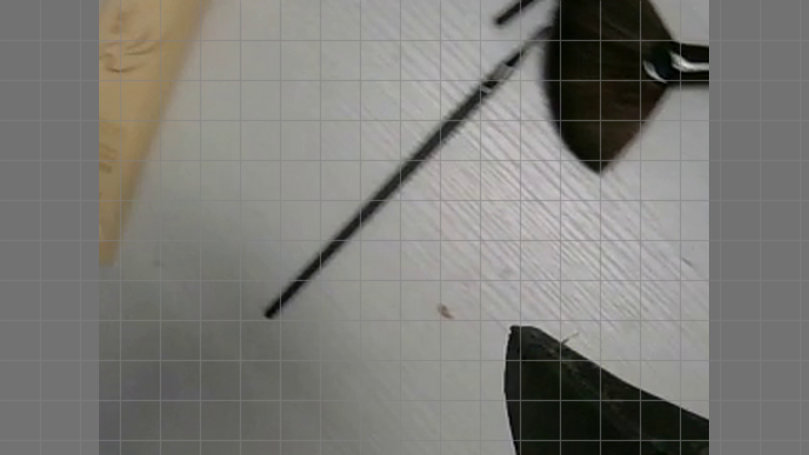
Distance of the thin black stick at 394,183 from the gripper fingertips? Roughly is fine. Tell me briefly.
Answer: Looks like 17 cm.
